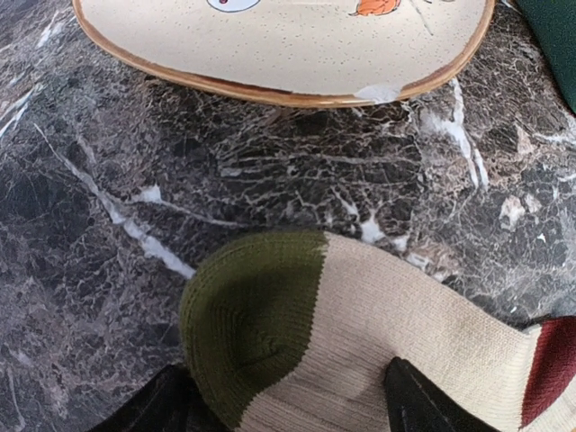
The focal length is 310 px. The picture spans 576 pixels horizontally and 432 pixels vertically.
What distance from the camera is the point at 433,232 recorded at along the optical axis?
10.4 cm

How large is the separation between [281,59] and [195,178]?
0.05m

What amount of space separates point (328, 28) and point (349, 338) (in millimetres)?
114

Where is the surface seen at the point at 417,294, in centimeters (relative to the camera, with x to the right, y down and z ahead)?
(4.7, 2.7, 9.7)

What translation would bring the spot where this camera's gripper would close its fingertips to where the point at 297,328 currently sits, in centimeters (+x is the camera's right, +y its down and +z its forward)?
(0.3, -1.6, 0.6)

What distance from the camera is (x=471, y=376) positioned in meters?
0.09

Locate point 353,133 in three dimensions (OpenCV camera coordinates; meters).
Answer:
(0.027, -0.031, 0.109)

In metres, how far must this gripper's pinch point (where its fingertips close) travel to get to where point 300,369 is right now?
0.006

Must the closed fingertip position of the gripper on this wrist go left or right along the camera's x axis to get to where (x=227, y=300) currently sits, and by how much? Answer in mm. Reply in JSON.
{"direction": "left", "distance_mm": 19}

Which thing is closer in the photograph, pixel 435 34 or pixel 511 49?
pixel 435 34

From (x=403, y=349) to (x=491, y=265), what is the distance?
0.05 m

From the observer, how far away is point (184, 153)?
0.11 meters

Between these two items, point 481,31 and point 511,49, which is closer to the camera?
point 481,31

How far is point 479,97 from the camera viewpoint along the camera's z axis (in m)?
0.11

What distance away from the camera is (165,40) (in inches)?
3.77

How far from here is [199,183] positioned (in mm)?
106

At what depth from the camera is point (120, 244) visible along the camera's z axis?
103 millimetres

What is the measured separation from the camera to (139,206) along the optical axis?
0.10 m

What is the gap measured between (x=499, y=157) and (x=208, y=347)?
5.37 inches

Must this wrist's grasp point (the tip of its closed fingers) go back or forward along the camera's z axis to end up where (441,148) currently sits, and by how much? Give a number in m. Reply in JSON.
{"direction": "forward", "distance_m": 0.018}

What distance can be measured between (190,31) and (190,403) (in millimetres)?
138

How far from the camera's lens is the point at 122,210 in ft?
0.34

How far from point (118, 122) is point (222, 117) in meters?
0.04

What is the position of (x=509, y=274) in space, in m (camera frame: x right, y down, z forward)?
(0.094, 0.024, 0.102)
